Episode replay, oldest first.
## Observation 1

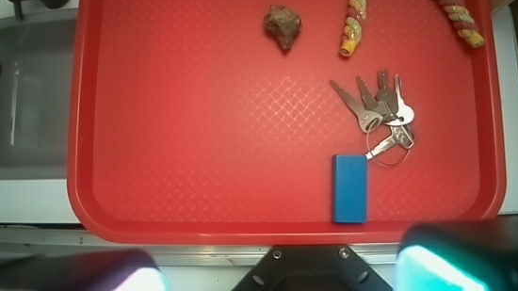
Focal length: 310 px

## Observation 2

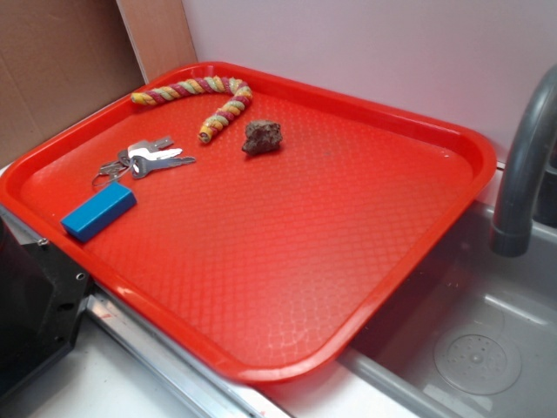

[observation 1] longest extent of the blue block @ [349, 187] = 6.2 cm
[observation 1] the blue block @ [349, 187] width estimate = 3.2 cm
